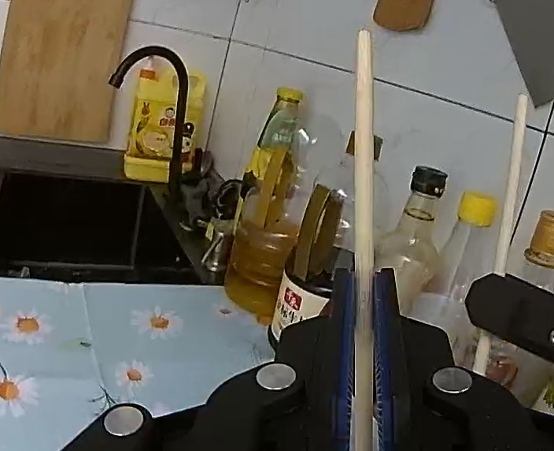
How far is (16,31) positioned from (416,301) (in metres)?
0.855

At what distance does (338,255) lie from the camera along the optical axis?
0.499 meters

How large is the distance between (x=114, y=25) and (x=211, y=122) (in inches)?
12.04

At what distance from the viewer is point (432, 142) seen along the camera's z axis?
0.486 m

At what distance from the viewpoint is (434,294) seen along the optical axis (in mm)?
421

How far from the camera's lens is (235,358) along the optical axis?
52.0 cm

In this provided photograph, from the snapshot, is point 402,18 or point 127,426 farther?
point 402,18

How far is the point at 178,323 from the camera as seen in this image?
556mm

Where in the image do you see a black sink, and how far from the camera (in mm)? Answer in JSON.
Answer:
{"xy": [74, 220], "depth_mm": 930}

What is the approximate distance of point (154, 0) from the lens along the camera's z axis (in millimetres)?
905

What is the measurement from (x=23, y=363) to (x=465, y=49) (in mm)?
540

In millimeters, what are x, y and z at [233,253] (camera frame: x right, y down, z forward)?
(-56, 36, 624)

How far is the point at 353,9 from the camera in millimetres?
613

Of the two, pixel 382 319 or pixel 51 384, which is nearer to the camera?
pixel 382 319

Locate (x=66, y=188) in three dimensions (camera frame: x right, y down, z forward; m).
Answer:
(-0.420, -0.062, 0.900)

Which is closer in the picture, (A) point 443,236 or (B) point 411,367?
(B) point 411,367

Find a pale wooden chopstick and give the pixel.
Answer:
(363, 141)

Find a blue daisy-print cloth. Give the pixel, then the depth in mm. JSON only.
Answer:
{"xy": [3, 370], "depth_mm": 396}

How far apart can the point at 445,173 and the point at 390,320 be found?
36.1 cm

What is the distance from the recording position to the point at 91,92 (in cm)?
91.6
